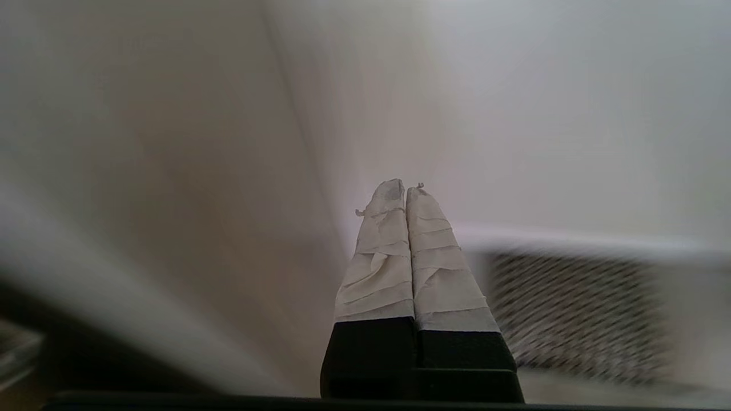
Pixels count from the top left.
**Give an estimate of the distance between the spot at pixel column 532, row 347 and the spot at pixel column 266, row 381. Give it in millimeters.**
425

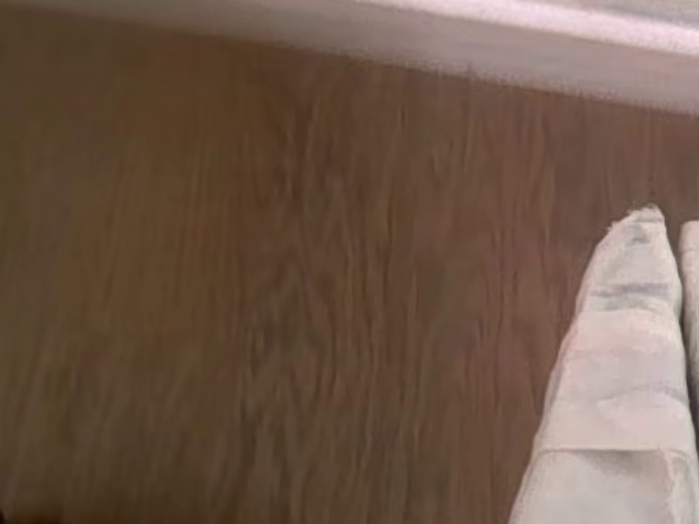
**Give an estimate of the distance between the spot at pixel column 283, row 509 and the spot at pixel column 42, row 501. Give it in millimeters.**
150

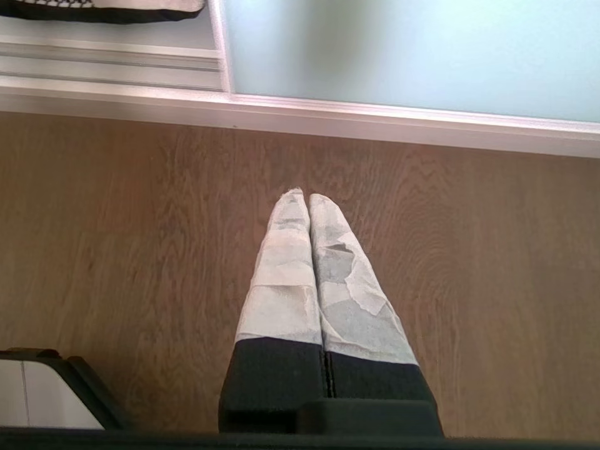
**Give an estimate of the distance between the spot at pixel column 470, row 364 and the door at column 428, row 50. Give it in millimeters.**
483

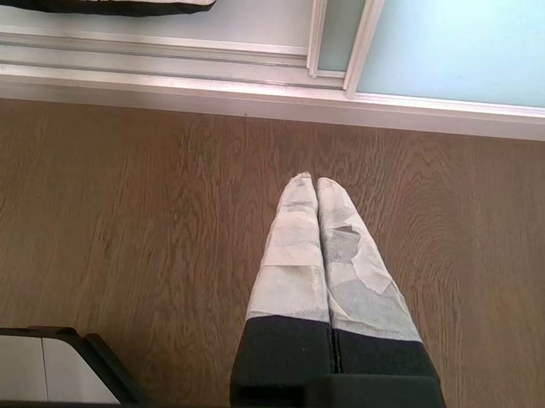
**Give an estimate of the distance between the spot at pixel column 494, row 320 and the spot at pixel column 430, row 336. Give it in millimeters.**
118

